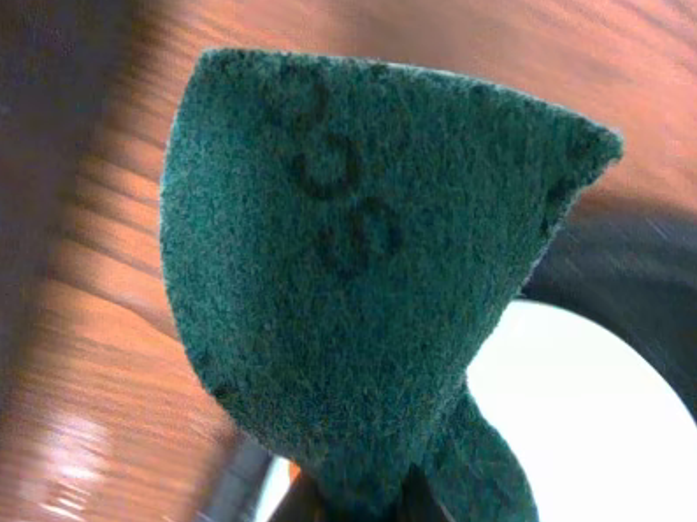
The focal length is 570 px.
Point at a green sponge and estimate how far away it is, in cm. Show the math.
Position in the image: (374, 181)
Endpoints: (323, 493), (411, 68)
Apparent span = sqrt((411 - 323)^2 + (493 - 68)^2) = 434 px
Real span ≈ 5.6 cm
Distance = focal length * real span / apparent span = 570 * 5.6 / 434 = 7.4 cm
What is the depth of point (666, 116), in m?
0.270
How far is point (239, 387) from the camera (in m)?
0.076
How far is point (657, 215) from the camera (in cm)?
26.5
